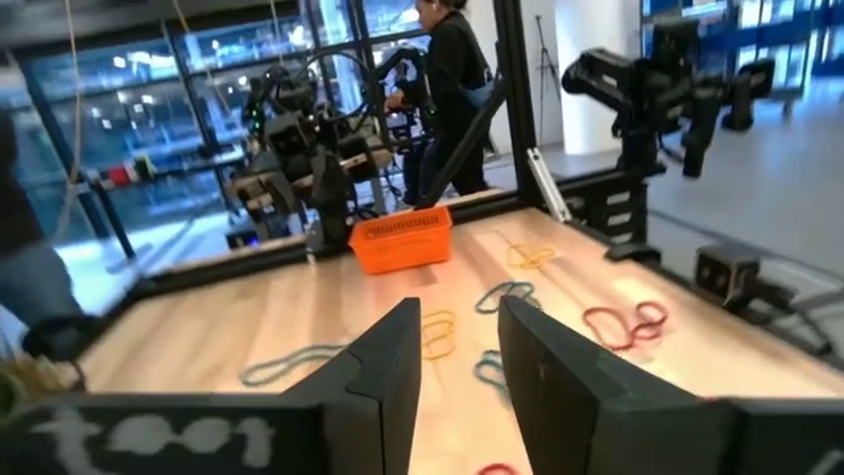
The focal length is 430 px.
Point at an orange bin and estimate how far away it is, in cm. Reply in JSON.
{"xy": [400, 242], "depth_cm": 62.4}
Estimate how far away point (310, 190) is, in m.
0.593
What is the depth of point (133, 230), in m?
4.311
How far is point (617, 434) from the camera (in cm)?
5.5
